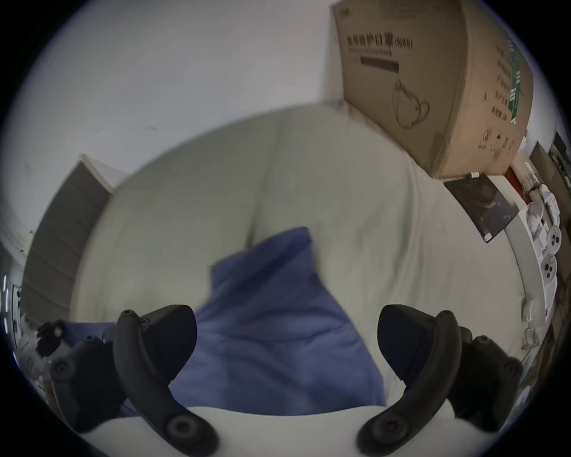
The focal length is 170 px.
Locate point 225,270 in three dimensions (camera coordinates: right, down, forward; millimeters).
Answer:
(-83, 57, 219)

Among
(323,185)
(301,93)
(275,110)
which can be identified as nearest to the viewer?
(323,185)

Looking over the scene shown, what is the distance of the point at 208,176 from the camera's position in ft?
1.226

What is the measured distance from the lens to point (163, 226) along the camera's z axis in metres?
0.314

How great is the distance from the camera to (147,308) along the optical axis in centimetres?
21.4

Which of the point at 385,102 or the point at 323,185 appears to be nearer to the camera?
the point at 323,185

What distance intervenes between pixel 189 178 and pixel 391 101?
1.944 ft

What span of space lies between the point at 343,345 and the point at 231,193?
316 millimetres

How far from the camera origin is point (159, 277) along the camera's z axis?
9.66 inches

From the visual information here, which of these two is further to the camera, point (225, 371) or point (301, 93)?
point (301, 93)

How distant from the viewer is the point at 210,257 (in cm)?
25.0

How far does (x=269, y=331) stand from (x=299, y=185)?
24.0 centimetres

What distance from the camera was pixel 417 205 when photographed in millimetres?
237

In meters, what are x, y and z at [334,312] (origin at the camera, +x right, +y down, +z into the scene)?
(0.058, 0.100, 0.180)

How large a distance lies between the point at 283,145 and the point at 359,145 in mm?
185

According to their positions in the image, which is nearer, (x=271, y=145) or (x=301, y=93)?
(x=271, y=145)

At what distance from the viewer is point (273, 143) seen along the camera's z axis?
0.399 meters

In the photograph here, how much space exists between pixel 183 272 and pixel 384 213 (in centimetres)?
34.4

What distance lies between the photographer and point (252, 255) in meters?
0.225

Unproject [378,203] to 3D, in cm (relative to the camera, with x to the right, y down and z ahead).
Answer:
(15.5, -4.1, 25.2)

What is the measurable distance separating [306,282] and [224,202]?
0.216 metres

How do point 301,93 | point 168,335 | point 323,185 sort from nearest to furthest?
1. point 168,335
2. point 323,185
3. point 301,93

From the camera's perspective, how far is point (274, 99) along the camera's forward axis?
60.9 cm
